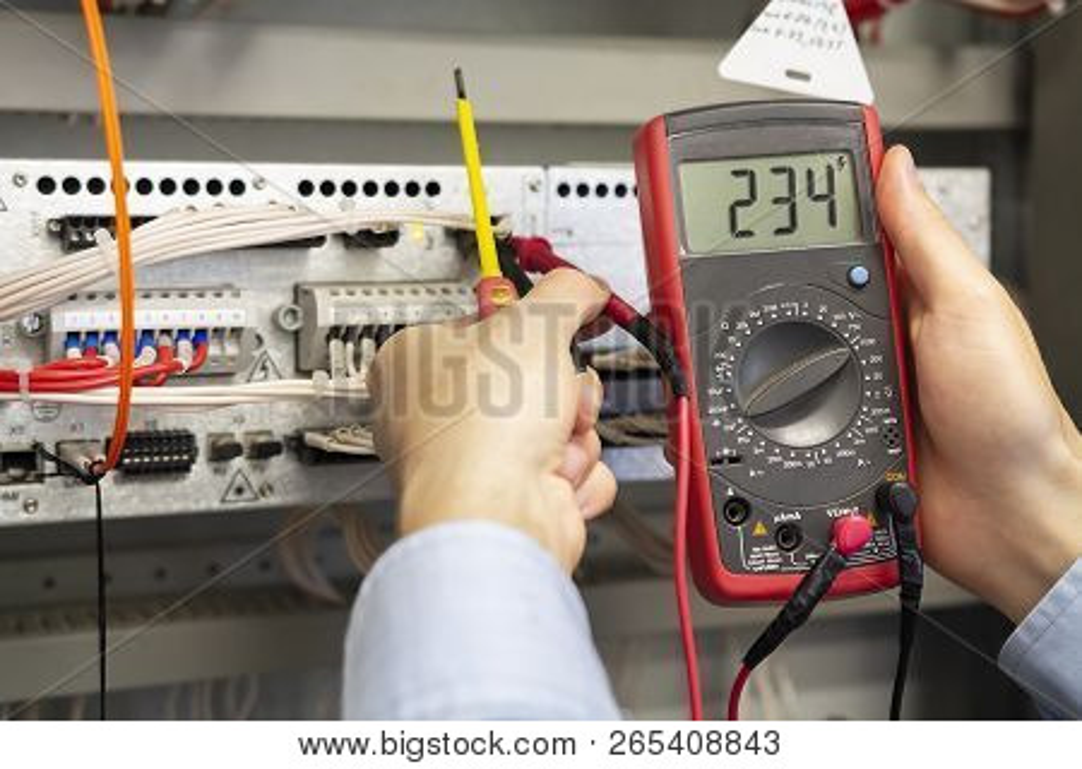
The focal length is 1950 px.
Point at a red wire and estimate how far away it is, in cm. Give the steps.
Position in the image: (684, 558)
Endpoints: (676, 400), (693, 719)
Size in the image = √((693 - 676)² + (719 - 400)²) = 319 px
True size ≈ 12.7 cm
Depth = focal length × true size / size in the image = 1950 × 12.7 / 319 = 77.6 cm
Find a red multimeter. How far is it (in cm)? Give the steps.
Position in the image: (780, 337)
Endpoints: (756, 106), (794, 587)
Size in the image = √((794 - 756)² + (587 - 106)²) = 482 px
True size ≈ 20.1 cm
Depth = focal length × true size / size in the image = 1950 × 20.1 / 482 = 81.3 cm
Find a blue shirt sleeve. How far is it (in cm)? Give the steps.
Position in the image: (472, 633)
Endpoints: (352, 618), (595, 650)
Size in the image = √((595 - 352)² + (650 - 618)²) = 245 px
True size ≈ 8.4 cm
Depth = focal length × true size / size in the image = 1950 × 8.4 / 245 = 66.9 cm
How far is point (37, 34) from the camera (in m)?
0.86
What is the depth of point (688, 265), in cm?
80.7
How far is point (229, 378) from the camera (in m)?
0.84
